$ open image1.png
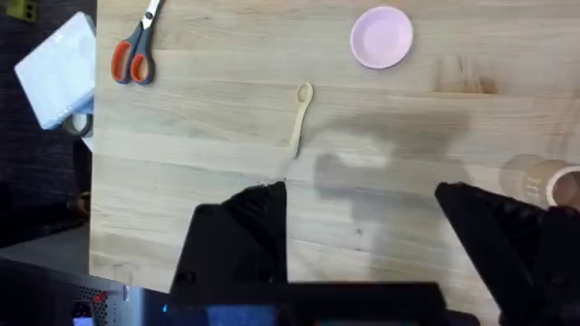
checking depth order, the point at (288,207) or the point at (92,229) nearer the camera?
The point at (288,207) is closer to the camera.
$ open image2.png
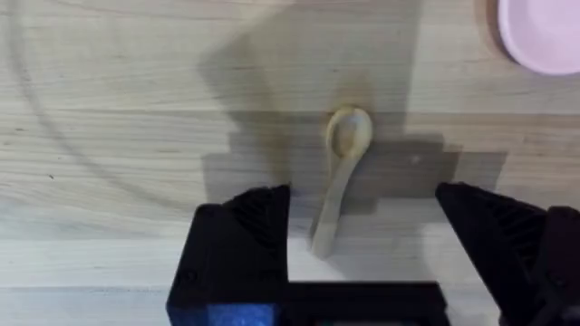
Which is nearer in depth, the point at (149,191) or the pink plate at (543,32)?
The pink plate at (543,32), I think.
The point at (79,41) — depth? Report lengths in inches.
The point at (79,41) sits about 6.1 inches away.
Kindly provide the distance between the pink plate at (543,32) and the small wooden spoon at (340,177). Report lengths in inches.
Straight line: 4.7 inches.
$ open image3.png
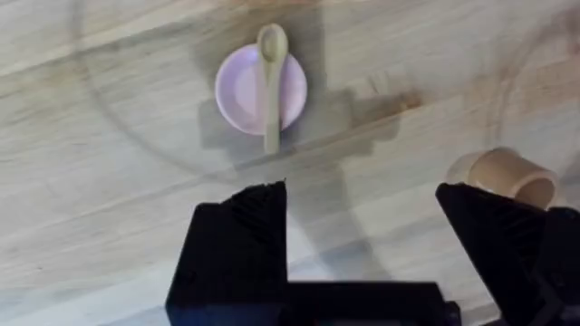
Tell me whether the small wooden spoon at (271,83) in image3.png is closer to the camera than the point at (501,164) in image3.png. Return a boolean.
true
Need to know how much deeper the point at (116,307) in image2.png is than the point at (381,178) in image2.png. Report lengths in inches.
Roughly 1.9 inches.
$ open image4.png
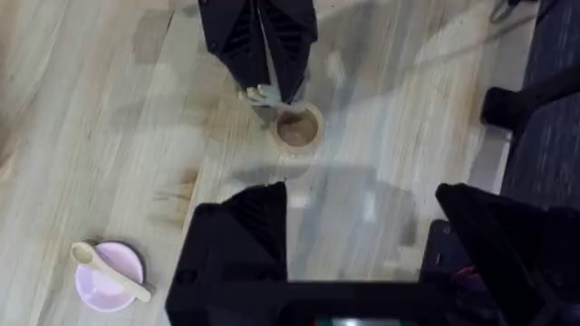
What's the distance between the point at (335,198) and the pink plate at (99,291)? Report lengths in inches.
The distance is about 11.7 inches.
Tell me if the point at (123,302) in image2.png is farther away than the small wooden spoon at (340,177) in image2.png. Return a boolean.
true
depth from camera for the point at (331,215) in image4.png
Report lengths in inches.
The depth is 15.5 inches.
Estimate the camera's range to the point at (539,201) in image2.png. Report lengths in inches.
It's about 8.4 inches away.
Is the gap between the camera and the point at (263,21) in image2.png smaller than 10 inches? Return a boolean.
true
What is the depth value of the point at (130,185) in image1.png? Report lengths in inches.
I'd say 22.0 inches.
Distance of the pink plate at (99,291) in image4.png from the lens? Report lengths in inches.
The pink plate at (99,291) in image4.png sits about 15.2 inches away.
